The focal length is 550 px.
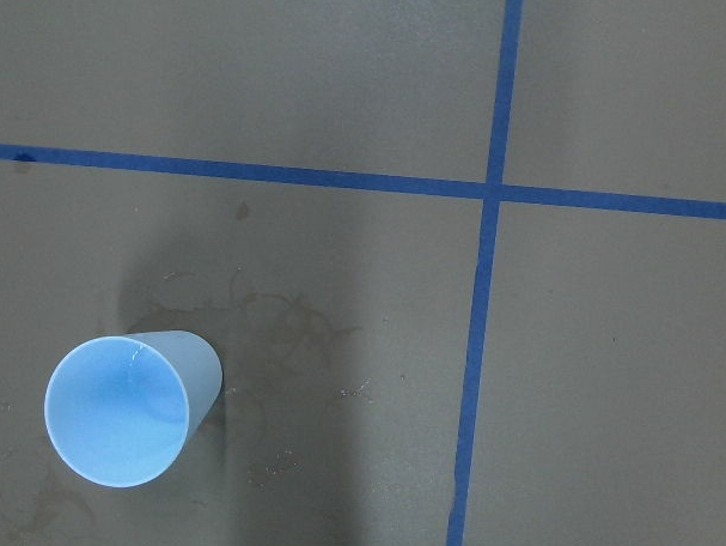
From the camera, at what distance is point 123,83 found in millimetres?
348

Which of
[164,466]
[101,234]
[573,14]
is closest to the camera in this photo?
[164,466]

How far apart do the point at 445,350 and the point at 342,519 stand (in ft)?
0.425

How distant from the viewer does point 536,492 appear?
348 mm

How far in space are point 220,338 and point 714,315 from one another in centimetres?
30.5

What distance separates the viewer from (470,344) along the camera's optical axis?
344mm

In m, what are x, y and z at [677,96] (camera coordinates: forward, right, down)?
(0.324, 0.186, -0.104)

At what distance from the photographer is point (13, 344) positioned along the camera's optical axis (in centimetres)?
36.8

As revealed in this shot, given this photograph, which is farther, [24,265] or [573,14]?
[24,265]

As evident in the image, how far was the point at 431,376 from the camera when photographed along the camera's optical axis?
13.70 inches

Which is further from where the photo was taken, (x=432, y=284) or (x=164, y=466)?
(x=432, y=284)

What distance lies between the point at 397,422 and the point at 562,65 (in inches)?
9.45

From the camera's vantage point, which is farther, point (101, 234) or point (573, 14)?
point (101, 234)

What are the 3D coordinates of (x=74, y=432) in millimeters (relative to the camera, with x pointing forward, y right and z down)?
(290, -152, 84)

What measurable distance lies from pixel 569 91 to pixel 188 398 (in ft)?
0.906

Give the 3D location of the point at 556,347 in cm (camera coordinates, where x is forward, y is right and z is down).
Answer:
(34.1, 11.9, 4.6)

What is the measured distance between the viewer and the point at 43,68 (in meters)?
0.351

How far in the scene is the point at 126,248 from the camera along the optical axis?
356 millimetres

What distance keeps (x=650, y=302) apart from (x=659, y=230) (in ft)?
0.143

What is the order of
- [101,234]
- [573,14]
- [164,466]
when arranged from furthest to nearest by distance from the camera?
[101,234]
[573,14]
[164,466]

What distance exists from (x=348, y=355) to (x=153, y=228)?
0.149m

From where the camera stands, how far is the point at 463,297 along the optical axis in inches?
13.49

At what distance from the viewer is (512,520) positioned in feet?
1.151
